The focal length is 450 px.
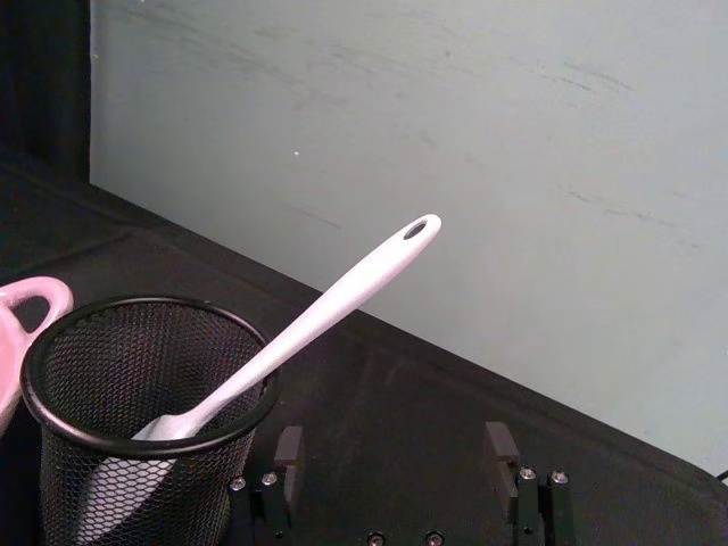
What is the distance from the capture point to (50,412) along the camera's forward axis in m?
0.146

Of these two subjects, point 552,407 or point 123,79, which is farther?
point 123,79

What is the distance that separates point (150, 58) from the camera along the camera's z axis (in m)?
0.759

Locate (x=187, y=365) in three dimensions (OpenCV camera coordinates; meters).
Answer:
(-0.087, 0.045, 0.220)

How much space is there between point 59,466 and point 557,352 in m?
0.714

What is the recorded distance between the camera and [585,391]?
2.429ft

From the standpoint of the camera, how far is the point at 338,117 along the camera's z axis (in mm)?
695

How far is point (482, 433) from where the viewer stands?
0.349m

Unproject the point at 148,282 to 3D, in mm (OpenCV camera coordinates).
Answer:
(-184, 8, 382)

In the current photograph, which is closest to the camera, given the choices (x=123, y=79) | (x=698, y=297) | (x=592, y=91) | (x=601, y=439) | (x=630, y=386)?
(x=601, y=439)

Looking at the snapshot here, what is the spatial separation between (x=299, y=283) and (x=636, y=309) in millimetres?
521

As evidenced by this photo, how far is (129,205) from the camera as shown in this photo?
1.568 feet

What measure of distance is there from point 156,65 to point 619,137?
2.414 ft

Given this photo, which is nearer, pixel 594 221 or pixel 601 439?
pixel 601 439

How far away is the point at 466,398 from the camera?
378mm

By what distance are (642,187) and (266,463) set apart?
59.5 centimetres

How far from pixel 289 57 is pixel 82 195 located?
0.378 meters

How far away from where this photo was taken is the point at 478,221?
0.687 metres

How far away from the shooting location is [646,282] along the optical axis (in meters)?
0.646

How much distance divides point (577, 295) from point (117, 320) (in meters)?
0.654

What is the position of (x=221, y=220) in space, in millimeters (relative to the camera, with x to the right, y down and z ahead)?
(-263, -99, 830)

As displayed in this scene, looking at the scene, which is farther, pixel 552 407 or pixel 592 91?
pixel 592 91

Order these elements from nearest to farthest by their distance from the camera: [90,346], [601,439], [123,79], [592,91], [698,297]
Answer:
[90,346], [601,439], [592,91], [698,297], [123,79]
